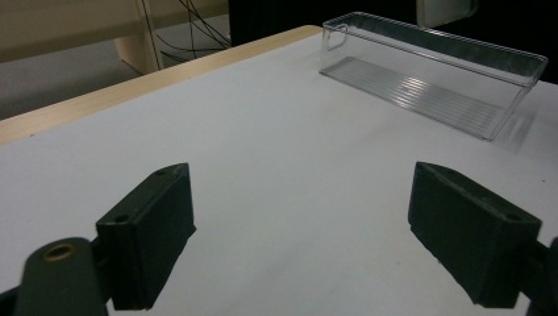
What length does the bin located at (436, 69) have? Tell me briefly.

Looks like 250mm.

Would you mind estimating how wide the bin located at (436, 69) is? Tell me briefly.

Somewhere near 110mm.

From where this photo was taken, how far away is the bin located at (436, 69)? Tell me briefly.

It's roughly 362mm from the lens.

